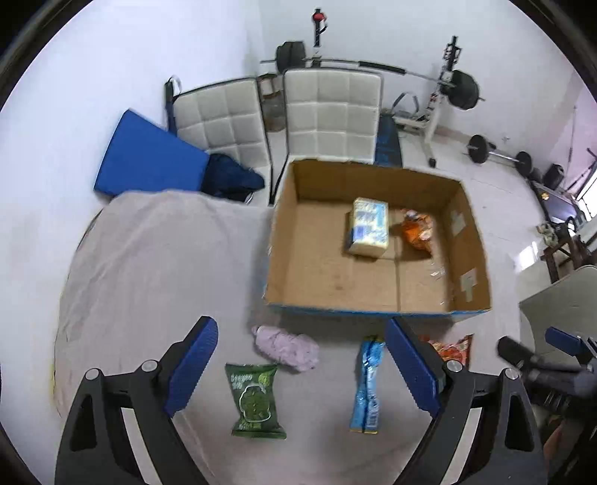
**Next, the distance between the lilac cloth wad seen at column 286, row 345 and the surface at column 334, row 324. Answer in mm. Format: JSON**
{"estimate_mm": 86}

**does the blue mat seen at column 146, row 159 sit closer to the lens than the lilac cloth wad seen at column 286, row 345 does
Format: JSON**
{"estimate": false}

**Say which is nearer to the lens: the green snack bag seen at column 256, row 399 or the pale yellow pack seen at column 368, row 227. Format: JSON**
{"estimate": "green snack bag"}

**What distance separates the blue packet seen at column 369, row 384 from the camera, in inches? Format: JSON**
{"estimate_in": 11.5}

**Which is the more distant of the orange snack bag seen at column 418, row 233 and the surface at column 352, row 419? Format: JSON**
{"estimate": "orange snack bag seen at column 418, row 233"}

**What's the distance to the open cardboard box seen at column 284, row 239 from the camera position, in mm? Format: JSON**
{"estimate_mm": 361}

